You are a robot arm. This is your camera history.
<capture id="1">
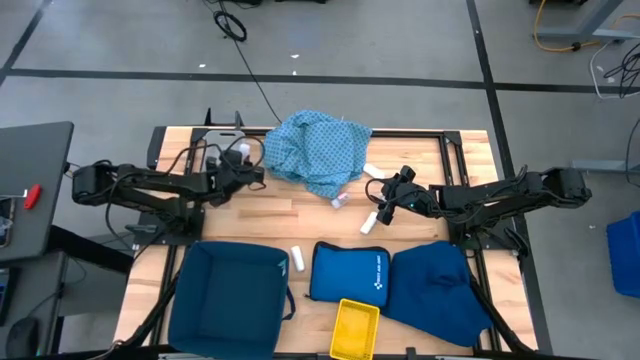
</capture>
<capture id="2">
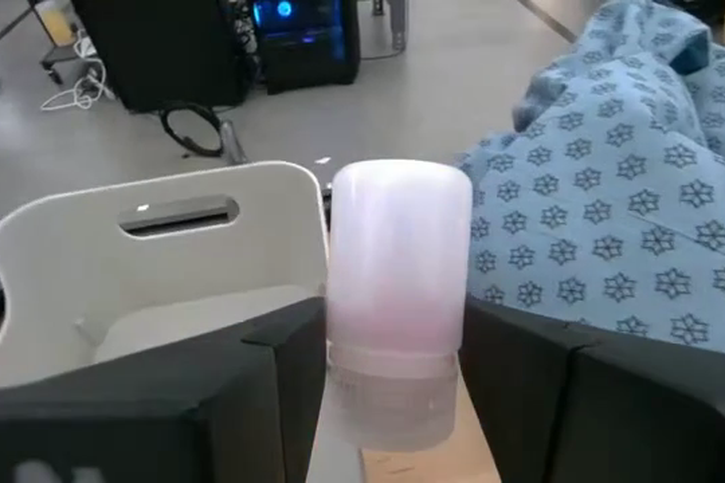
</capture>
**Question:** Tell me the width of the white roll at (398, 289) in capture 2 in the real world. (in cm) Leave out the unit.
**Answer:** 3.0

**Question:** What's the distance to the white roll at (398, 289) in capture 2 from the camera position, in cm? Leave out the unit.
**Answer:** 9.0

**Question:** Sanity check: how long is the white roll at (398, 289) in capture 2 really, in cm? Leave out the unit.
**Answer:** 6.0

